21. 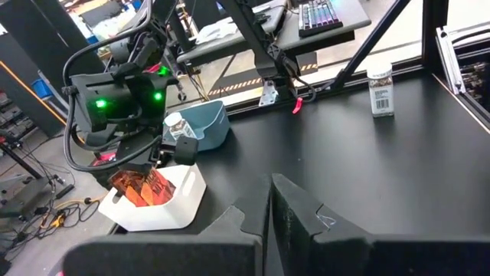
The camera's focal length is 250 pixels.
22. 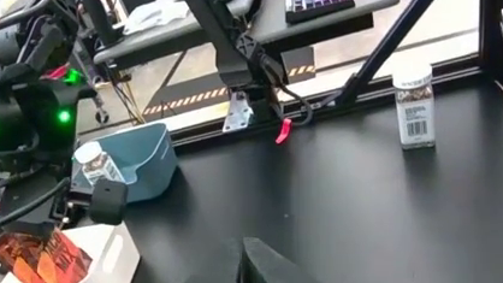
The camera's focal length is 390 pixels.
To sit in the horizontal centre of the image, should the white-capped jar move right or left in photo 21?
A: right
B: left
B
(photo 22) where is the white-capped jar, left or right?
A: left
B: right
B
